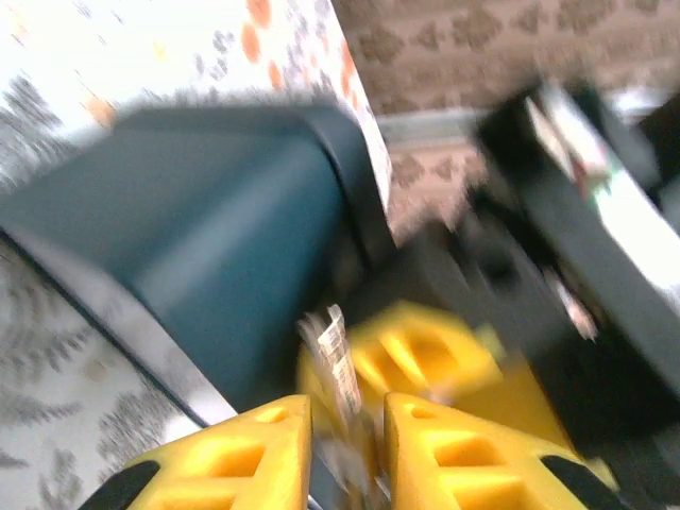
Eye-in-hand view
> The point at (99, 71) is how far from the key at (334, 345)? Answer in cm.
19 centimetres
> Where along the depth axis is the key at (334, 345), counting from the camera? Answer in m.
0.09 metres
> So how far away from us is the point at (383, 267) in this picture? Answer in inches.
3 inches
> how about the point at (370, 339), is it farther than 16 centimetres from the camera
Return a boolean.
False
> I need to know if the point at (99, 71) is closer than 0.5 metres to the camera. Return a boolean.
True
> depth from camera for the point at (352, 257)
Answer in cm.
12 centimetres
